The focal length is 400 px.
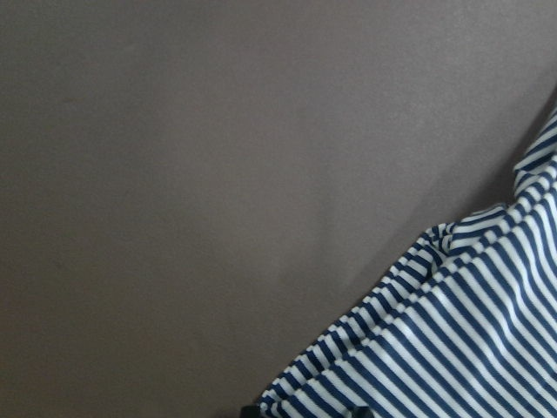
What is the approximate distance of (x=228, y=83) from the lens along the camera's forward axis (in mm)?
177

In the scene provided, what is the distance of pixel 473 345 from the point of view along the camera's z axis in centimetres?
16.1

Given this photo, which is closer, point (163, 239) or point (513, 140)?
point (163, 239)

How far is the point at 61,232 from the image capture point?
16.0 centimetres

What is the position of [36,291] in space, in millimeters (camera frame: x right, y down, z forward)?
(-94, 31, 156)

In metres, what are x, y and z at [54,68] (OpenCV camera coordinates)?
(-0.093, -0.059, 0.167)

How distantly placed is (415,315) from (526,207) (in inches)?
2.48

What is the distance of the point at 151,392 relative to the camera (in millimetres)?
158

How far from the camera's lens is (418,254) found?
0.18 meters

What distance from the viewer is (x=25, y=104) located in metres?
0.16

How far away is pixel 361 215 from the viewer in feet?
0.59

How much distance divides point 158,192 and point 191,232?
21 mm

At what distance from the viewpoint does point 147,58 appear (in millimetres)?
173

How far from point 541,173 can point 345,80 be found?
93 mm

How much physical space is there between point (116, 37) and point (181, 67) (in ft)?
0.10

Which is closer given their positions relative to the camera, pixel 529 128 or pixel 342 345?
pixel 342 345

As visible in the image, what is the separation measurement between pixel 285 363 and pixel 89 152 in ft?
0.39

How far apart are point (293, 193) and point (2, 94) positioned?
0.412 feet

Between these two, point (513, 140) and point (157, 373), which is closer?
point (157, 373)

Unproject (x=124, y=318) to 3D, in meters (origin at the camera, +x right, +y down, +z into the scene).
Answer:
(-0.061, 0.042, 0.160)

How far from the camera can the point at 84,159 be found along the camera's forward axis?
16.5 cm
